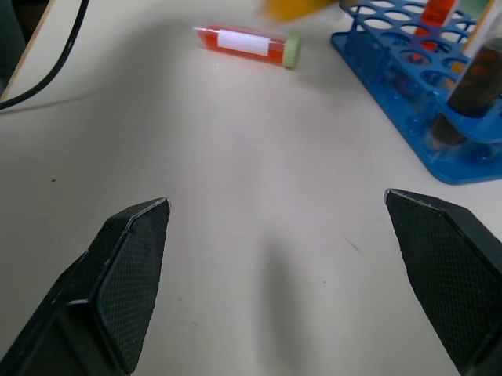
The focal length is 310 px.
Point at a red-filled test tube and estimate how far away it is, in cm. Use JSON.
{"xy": [245, 42], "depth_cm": 30.6}
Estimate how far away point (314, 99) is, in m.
0.29
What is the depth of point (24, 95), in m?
0.25
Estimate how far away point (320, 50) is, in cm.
34.9
